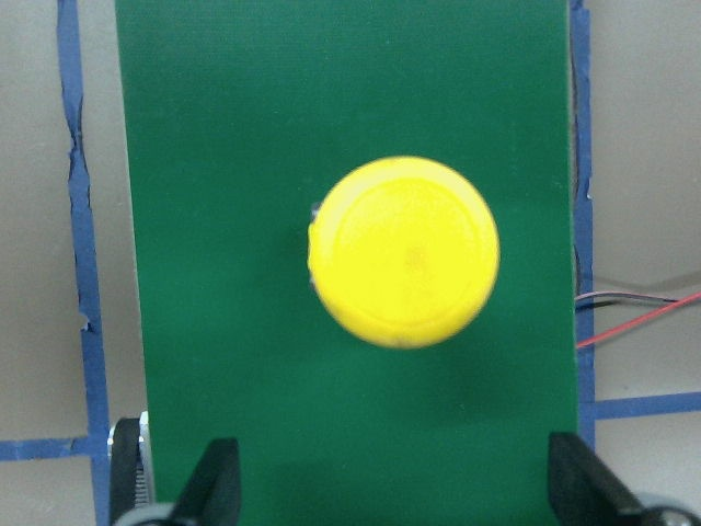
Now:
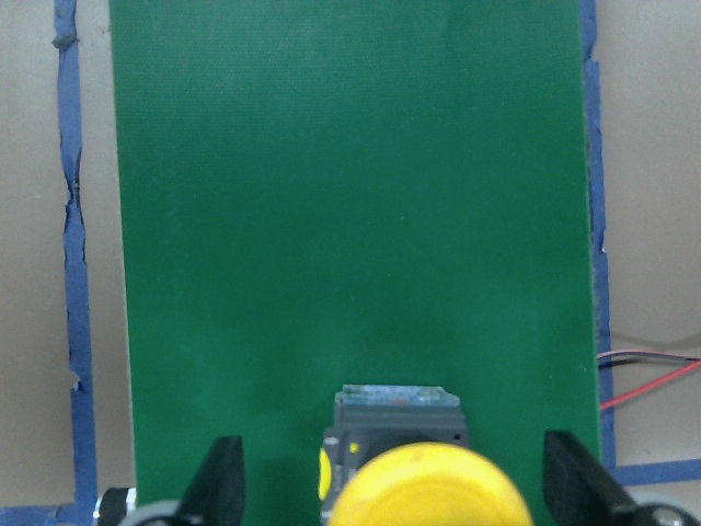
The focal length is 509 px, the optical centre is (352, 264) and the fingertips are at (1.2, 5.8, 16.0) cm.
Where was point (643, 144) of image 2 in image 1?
[631, 92]
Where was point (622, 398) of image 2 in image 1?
[603, 336]
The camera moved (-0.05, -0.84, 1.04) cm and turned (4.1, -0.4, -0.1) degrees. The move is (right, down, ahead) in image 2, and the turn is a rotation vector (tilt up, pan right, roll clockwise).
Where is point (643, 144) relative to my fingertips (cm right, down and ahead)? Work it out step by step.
Same point in image 1: (631, 92)
Lens distortion: small
Corrected for the turn = (631, 92) rotated by (-4.1, 0.4, 0.1) degrees = (630, 132)
Shift in x = 630 - 643 = -13 px
Pixels from centre = 630 - 352 = 278 px
Depth = (focal length * move right - pixels from centre * move ahead) / shift = (509 * (-0.05) - 278 * 1.04) / (-13) = (-25.45 - 289.12) / (-13) = -314.57 / (-13) = 24.2 cm
Right of the camera = (x - centre x) * depth / focal length = (643 - 352) * 24.2 / 509 = 13.8 cm
Down from the camera = (y - centre y) * depth / focal length = (144 - 264) * 24.2 / 509 = -5.7 cm
From the fingertips = (right, down, depth) - fingertips = (13.8, -5.7, 24.2) - (1.2, 5.8, 16.0) = (12.6, -11.5, 8.2) cm
Between the fingers? no
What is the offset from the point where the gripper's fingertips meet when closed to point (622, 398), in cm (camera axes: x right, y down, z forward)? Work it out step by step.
Same point in image 1: (603, 336)
Lens distortion: small
Corrected for the turn = (603, 336) rotated by (-4.1, 0.4, 0.1) degrees = (611, 374)
Shift in y = 374 - 398 = -24 px
Pixels from centre = 374 - 264 = 110 px
Depth = (focal length * move down - pixels from centre * move ahead) / shift = (509 * (-0.84) - 110 * 1.04) / (-24) = (-427.56 - 114.4) / (-24) = -541.96 / (-24) = 22.6 cm
Right of the camera = (x - centre x) * depth / focal length = (622 - 352) * 22.6 / 509 = 12.0 cm
Down from the camera = (y - centre y) * depth / focal length = (398 - 264) * 22.6 / 509 = 5.9 cm
From the fingertips = (right, down, depth) - fingertips = (12.0, 5.9, 22.6) - (1.2, 5.8, 16.0) = (10.8, 0.1, 6.6) cm
Between the fingers? no
